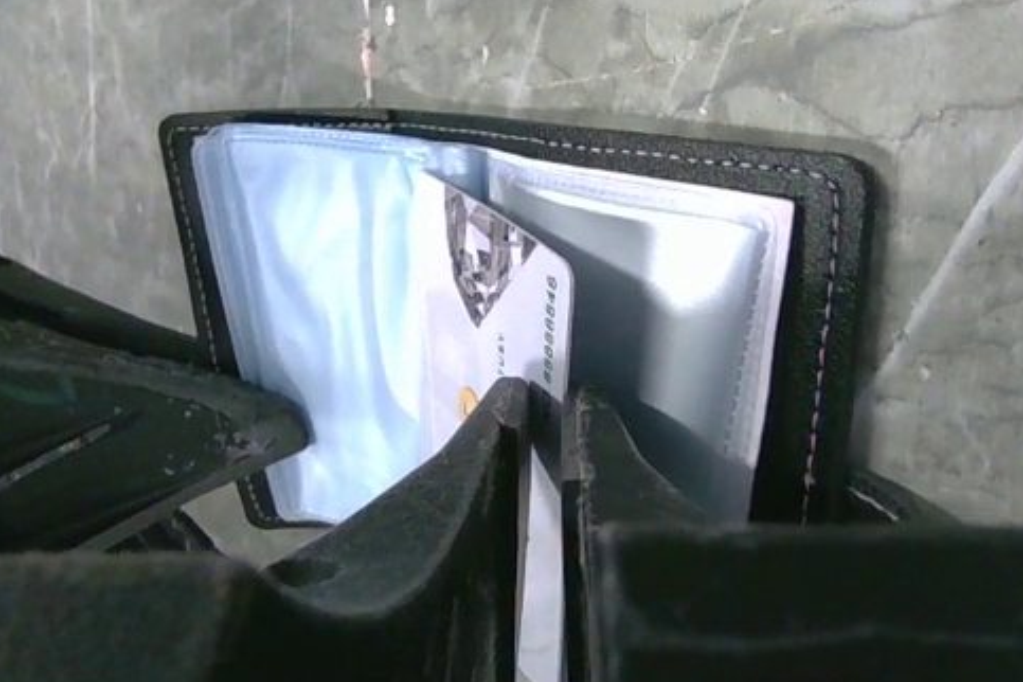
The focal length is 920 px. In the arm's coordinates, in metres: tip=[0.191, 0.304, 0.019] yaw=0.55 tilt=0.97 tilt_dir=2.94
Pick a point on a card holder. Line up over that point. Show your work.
Card holder: at (824, 181)
Where the gripper would land: (609, 387)
Error right in the picture: about 0.043 m
Error up in the picture: about 0.041 m
Picture right, in the arm's axes = (cos(yaw), sin(yaw)) = (cos(0.55), sin(0.55)) = (0.853, 0.523)
Picture up, in the arm's axes = (-sin(yaw), cos(yaw)) = (-0.523, 0.853)
Move = error right * picture right + error up * picture up = 0.043 * (0.853, 0.523) + 0.041 * (-0.523, 0.853) = (0.015, 0.057) m
Goal = tip + move = (0.191, 0.304) + (0.015, 0.057) = (0.206, 0.361) m
Distance to move = sqrt(0.015^2 + 0.057^2) = 0.059 m
Already lined up (within 0.02 m)? 0.059 >= 0.02, so no
